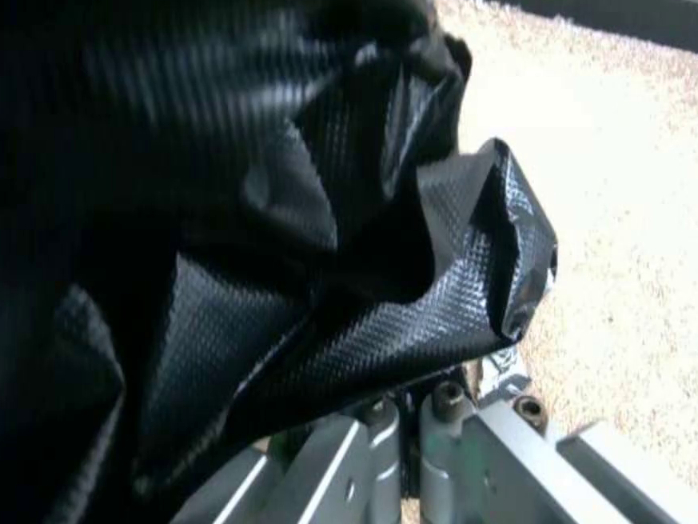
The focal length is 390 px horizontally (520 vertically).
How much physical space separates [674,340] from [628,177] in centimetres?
13.9

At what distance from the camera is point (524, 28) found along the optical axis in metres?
0.483

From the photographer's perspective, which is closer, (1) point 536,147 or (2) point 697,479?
(2) point 697,479

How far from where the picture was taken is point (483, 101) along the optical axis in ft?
1.412

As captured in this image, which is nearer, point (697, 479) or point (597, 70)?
point (697, 479)

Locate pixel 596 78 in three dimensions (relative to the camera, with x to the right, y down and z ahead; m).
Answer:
(0.302, -0.168, 0.459)

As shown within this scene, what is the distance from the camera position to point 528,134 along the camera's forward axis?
416 millimetres

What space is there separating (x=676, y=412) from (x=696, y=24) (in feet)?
1.287

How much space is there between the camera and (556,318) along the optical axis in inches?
13.24

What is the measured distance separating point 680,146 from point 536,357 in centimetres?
29.3

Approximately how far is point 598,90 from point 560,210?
0.531ft

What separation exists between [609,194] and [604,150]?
48 millimetres

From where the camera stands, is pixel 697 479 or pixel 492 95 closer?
pixel 697 479

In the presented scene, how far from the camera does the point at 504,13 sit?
1.608 ft

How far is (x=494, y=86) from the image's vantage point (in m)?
0.441

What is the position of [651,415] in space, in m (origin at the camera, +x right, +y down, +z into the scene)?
(0.251, 0.096, 0.311)

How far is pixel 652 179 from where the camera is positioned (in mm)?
406

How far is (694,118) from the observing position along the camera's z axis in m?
0.445

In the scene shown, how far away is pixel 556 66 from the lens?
461mm

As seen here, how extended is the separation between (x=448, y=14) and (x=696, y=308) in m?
0.358

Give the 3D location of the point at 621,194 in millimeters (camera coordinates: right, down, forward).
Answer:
(286, -54, 395)
